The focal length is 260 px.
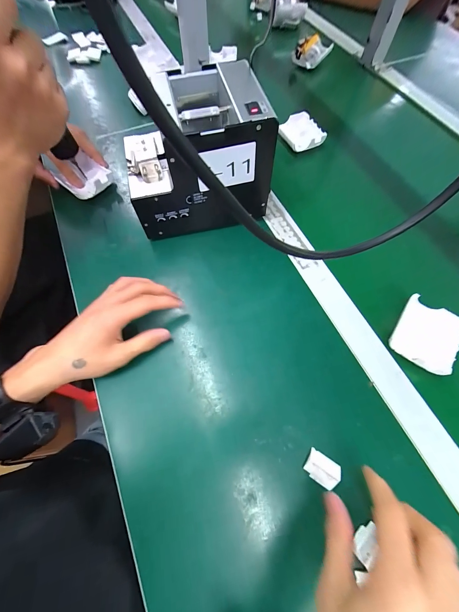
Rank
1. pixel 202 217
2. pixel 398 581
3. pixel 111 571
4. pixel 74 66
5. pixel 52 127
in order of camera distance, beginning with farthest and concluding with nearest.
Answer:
pixel 74 66
pixel 202 217
pixel 52 127
pixel 111 571
pixel 398 581

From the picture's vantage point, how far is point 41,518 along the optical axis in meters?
0.237

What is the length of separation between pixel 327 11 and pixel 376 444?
1.158m

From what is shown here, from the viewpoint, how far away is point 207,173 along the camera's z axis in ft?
0.979

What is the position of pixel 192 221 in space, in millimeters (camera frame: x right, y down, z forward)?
(-53, -121, 366)

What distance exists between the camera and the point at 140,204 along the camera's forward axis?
321 millimetres

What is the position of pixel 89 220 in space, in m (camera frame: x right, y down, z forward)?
(-0.220, -0.135, 0.404)

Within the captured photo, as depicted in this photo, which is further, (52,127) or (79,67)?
(79,67)

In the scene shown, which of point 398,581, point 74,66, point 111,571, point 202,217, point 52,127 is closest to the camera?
point 398,581

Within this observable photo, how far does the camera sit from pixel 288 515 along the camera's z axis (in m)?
0.255

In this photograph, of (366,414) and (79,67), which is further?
(79,67)

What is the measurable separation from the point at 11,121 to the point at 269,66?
801 mm

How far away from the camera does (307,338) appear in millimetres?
344

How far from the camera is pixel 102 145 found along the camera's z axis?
456mm

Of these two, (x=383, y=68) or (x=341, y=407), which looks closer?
(x=341, y=407)

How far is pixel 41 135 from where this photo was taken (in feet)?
0.845

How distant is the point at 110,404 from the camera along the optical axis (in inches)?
11.71

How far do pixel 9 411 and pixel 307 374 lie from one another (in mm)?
333

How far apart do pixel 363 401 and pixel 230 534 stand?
19.7 centimetres

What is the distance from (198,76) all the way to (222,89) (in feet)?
0.103

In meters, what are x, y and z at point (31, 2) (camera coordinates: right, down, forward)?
(-0.544, -0.833, 0.702)

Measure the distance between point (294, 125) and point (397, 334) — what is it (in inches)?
16.22

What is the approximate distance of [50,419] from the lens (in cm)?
26.9
